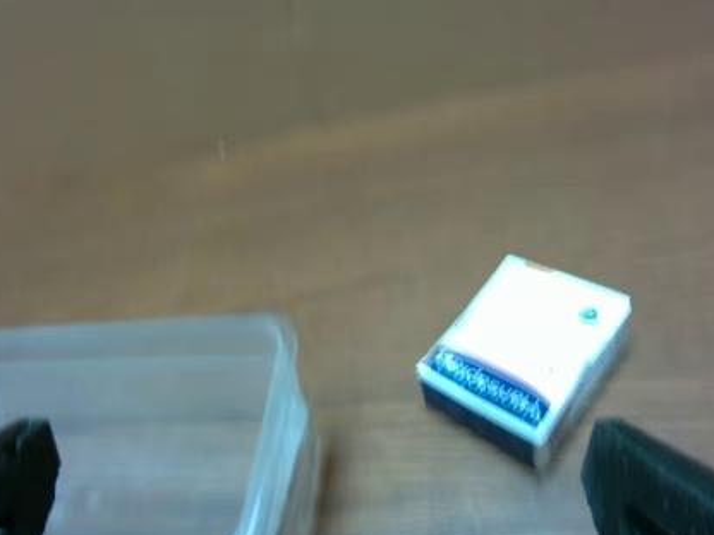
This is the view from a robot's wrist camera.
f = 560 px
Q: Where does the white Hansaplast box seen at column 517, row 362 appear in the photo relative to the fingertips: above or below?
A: above
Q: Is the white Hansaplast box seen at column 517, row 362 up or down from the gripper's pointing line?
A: down
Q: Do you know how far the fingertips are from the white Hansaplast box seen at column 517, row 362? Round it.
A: 25 cm
